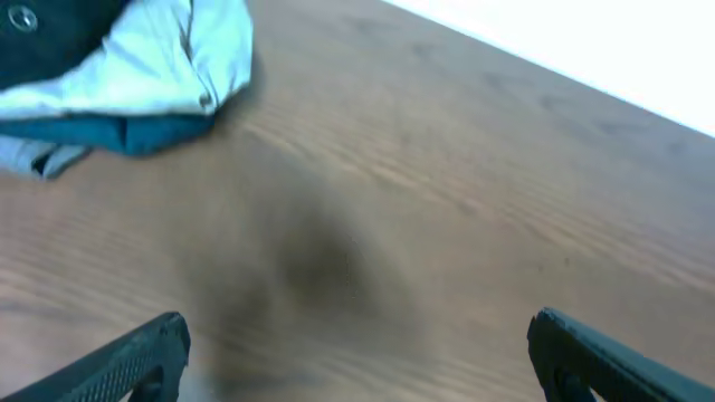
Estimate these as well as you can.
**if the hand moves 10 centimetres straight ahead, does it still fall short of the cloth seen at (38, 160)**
yes

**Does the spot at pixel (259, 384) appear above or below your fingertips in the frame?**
below

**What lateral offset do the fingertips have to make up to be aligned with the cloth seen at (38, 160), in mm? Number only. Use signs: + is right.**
-226

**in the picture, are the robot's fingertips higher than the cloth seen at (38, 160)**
no

